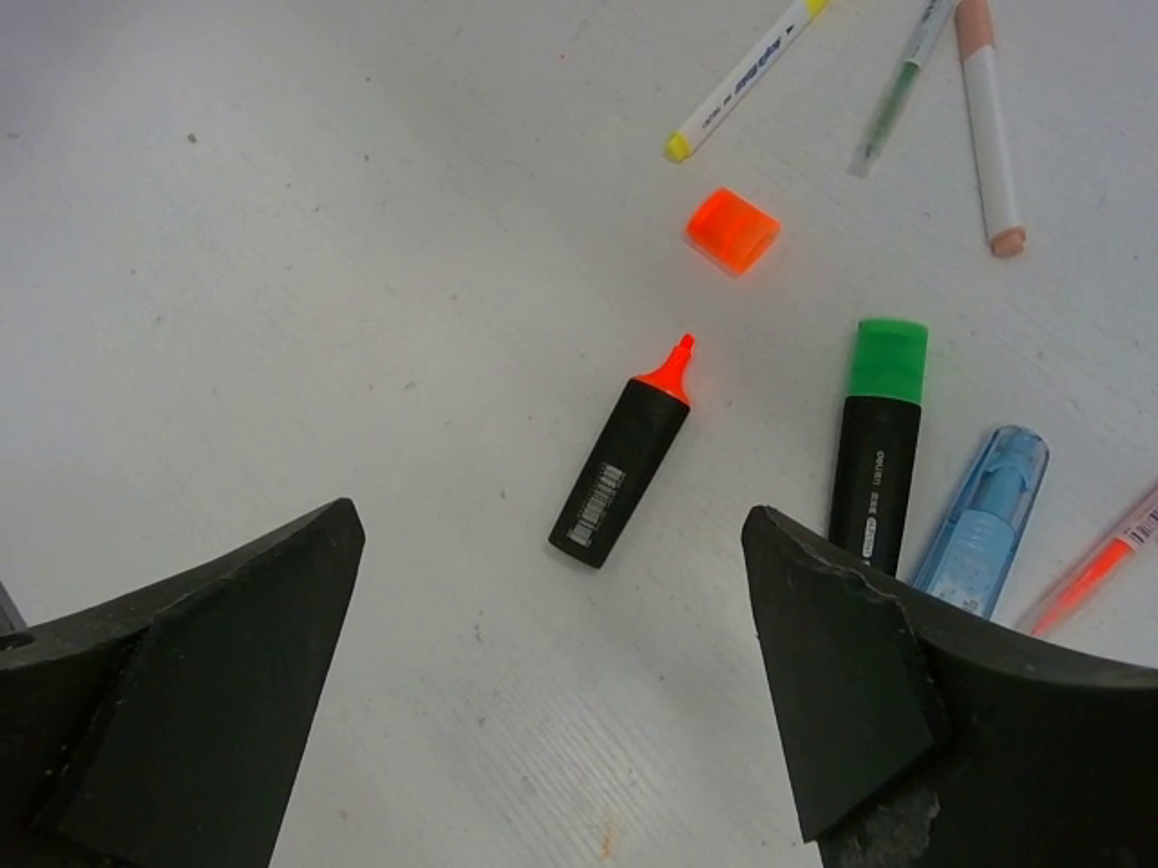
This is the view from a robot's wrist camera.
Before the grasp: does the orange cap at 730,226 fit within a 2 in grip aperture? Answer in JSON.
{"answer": true}
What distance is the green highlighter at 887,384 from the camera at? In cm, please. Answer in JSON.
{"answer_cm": 26.2}
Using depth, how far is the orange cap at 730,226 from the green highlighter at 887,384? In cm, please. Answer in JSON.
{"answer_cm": 9.1}
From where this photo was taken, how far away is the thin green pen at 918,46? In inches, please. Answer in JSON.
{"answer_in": 12.0}
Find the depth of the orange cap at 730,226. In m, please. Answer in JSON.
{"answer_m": 0.294}
